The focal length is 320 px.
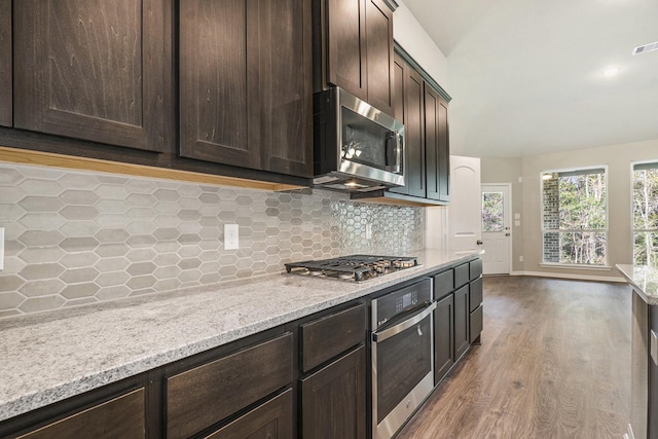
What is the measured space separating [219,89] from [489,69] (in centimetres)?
408

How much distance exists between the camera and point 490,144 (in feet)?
21.9

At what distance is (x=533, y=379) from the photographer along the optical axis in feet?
8.05

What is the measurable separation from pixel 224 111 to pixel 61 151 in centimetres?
52

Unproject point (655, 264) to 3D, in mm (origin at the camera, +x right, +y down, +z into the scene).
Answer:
(2022, 280, 1984)

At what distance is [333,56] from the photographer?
64.1 inches

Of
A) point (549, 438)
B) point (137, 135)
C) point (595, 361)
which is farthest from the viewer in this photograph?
point (595, 361)

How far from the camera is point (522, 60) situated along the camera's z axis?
3863mm

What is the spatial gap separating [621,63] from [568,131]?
2242 mm

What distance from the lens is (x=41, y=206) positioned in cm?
102

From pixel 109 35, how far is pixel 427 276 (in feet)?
6.19

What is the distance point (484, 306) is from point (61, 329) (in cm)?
494

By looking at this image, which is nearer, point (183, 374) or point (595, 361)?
point (183, 374)

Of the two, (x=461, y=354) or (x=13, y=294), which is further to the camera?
(x=461, y=354)

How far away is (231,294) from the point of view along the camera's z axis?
50.3 inches

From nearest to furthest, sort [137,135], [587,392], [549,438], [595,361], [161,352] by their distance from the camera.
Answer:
[161,352] < [137,135] < [549,438] < [587,392] < [595,361]

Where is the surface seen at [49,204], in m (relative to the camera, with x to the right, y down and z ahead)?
(-0.90, -0.05, 1.03)

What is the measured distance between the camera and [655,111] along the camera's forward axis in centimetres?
514

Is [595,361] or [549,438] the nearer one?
[549,438]

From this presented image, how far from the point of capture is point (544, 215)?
23.2ft

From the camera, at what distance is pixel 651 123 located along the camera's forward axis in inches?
215

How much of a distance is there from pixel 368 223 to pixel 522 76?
11.2 ft

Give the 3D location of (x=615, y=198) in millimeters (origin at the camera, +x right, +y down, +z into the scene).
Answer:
(5561, -399, 6223)
